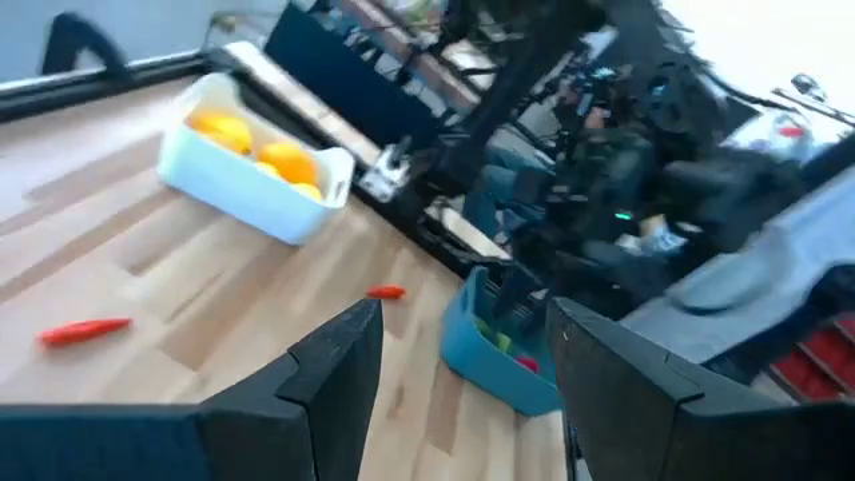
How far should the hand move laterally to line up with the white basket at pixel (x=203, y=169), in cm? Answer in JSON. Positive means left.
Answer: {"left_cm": 24.6}
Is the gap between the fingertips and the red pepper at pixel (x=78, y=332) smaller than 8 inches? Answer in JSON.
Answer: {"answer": false}
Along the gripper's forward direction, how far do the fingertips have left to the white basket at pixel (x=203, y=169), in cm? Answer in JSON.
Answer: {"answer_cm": 34.9}
